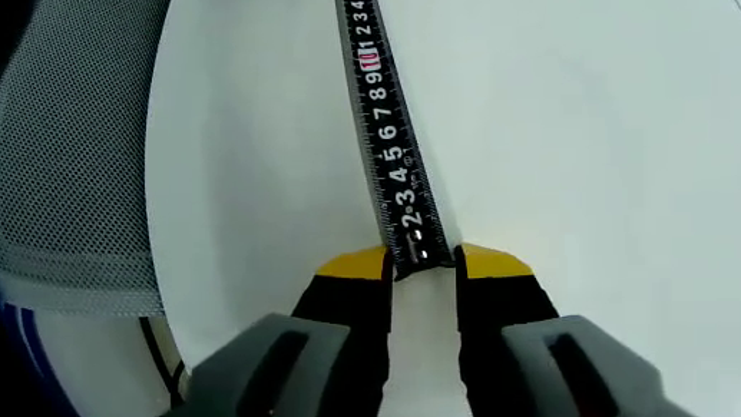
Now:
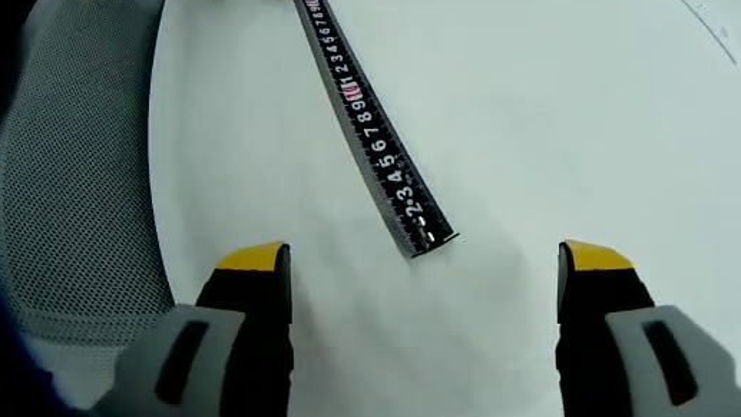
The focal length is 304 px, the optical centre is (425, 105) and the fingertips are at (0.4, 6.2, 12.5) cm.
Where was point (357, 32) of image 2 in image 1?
out of view
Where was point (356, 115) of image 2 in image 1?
[368, 90]
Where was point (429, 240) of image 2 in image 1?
[421, 257]
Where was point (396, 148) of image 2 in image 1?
[406, 140]
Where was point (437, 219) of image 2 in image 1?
[436, 238]
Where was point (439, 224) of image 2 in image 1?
[436, 243]
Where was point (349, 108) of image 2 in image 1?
[361, 80]
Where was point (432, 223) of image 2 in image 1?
[430, 240]
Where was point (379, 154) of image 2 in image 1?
[385, 143]
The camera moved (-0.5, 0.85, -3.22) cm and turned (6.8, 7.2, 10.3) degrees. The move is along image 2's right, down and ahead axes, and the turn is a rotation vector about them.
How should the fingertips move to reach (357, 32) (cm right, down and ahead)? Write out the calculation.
Same point in image 1: out of view, so can't triangulate
Depth by eye ≈ 21.9 cm
Right of the camera ≈ -5.1 cm
Down from the camera ≈ -5.5 cm
Offset = (right, down, depth) − fingertips = (-5.1, -5.5, 21.9) − (0.4, 6.2, 12.5) = (-5.5, -11.7, 9.4) cm
Would closing now pinch that exact spot? no
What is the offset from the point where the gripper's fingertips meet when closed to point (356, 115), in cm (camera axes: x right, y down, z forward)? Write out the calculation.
Same point in image 1: (368, 90)
Lens distortion: small
Without the rotation = (368, 90) rotated by (-6.8, -7.2, -10.3) degrees = (329, 140)
Shift in x = 329 − 356 = -27 px
Pixels from centre = 329 − 425 = -96 px
Depth = (focal length × move right − pixels from centre × move ahead) ÷ shift = (304 × (-0.5) − (-96) × (-3.22)) ÷ (-27) = (-152 − 309.12) ÷ (-27) = -461.12 ÷ (-27) = 17.1 cm
Right of the camera = (x − centre x) × depth ÷ focal length = (356 − 425) × 17.1 ÷ 304 = -3.9 cm
Down from the camera = (y − centre y) × depth ÷ focal length = (115 − 105) × 17.1 ÷ 304 = 0.6 cm
Offset = (right, down, depth) − fingertips = (-3.9, 0.6, 17.1) − (0.4, 6.2, 12.5) = (-4.3, -5.6, 4.6) cm
Would closing now pinch that exact spot? no
